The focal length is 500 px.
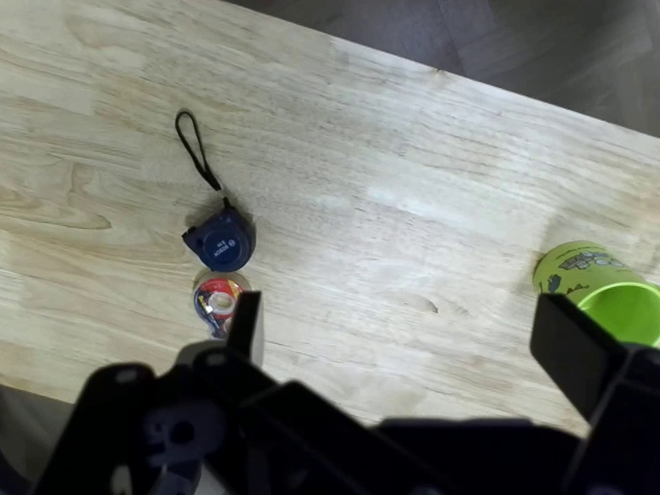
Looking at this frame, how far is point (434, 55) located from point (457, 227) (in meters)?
0.710

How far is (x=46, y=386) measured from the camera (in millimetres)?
632

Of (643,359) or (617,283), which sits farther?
(617,283)

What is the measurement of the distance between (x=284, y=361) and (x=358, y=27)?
795mm

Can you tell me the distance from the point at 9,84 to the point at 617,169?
1.965 feet

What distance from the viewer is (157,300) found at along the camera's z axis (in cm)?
57.5

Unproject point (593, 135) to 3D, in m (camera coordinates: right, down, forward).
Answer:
(0.248, -0.106, 0.490)

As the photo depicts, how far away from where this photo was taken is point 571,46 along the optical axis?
109.5 cm

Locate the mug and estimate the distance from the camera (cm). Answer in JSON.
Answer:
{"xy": [581, 270], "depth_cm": 48.1}

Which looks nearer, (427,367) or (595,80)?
(427,367)

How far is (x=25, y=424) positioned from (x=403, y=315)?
5.097ft

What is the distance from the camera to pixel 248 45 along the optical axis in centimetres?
46.4

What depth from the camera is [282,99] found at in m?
0.483

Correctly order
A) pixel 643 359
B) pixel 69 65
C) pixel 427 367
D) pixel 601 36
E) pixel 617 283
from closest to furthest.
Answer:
pixel 643 359 < pixel 617 283 < pixel 69 65 < pixel 427 367 < pixel 601 36

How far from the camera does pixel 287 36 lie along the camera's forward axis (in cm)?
46.1

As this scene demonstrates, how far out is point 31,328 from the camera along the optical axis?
597mm

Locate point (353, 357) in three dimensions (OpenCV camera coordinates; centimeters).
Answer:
(2.7, 13.1, 59.8)

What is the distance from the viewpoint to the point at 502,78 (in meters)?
1.124
